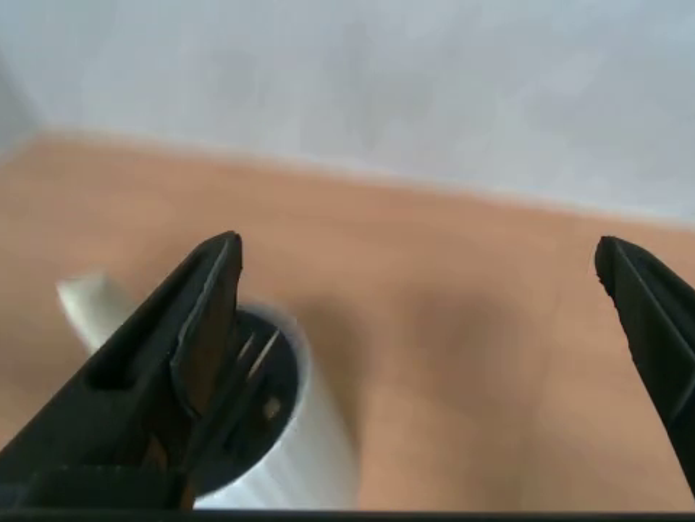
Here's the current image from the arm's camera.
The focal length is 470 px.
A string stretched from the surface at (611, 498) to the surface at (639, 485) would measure 3 centimetres.
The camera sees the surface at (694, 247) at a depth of 59 centimetres.
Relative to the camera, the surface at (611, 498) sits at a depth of 41 centimetres.
